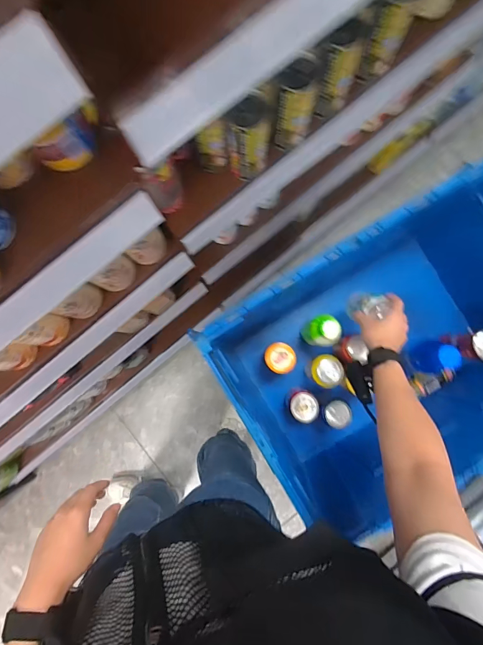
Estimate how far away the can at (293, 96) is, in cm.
50.3
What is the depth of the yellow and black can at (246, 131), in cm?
50.3
